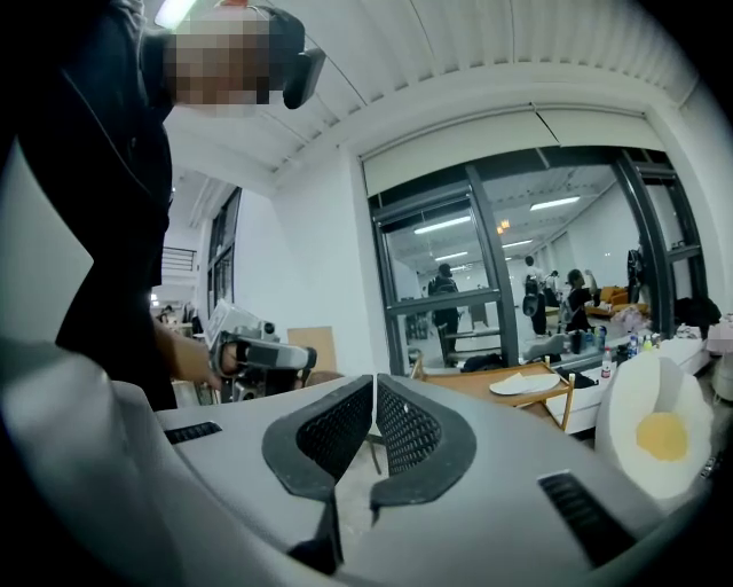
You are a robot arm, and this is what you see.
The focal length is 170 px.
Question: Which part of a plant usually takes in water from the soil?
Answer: The roots

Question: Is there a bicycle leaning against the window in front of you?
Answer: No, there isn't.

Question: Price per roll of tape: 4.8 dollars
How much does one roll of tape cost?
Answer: 4.8 dollars

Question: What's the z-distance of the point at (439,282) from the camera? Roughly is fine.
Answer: around 1.4 meters

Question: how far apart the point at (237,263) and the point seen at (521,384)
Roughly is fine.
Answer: around 3.5 meters

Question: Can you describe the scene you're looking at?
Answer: I'm looking into a bright white room with a large dark-framed window, through which several people can be seen. A person in dark clothing stands close by on the left, and my two dark, textured gripper jaws are in the foreground. On the right there is a wooden stand with a white item on it, some bottles, and a white object with a yellow centre that looks like a fried egg.

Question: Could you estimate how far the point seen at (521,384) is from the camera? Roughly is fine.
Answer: around 0.5 meters

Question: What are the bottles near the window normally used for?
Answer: Holding liquids

